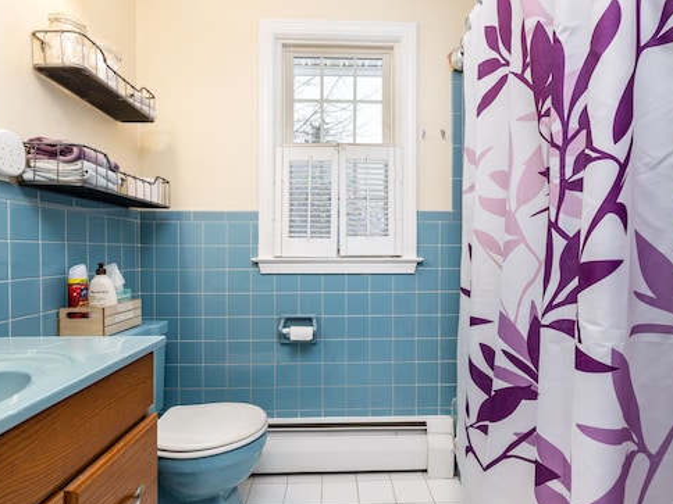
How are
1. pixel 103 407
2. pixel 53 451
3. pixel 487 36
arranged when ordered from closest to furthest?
pixel 53 451
pixel 103 407
pixel 487 36

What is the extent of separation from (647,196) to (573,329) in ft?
0.95

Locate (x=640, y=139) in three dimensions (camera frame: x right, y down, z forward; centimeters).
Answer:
(53, -19, 60)

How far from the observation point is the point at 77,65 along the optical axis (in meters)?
1.17

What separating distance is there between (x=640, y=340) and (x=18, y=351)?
1.20m

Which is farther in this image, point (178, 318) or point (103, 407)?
point (178, 318)

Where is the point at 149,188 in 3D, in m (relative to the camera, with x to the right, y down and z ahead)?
(-0.77, -0.26, 1.57)

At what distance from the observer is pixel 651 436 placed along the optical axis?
0.60 m

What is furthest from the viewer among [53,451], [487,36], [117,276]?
[117,276]

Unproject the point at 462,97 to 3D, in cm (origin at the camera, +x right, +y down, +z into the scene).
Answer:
(61, -74, 171)

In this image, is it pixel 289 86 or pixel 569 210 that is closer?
pixel 569 210

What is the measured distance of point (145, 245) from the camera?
1.73 meters

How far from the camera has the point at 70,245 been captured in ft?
4.28

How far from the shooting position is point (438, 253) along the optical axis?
5.61 ft

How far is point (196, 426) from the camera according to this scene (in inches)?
50.4

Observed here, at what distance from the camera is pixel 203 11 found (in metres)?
1.74

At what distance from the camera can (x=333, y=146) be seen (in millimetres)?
1735

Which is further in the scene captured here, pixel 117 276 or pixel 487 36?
pixel 117 276

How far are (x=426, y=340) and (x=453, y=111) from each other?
1108 mm

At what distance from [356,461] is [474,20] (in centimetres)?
185

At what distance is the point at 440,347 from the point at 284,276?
0.82 metres

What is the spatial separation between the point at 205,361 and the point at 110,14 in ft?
4.97

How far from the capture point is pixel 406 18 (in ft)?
5.66
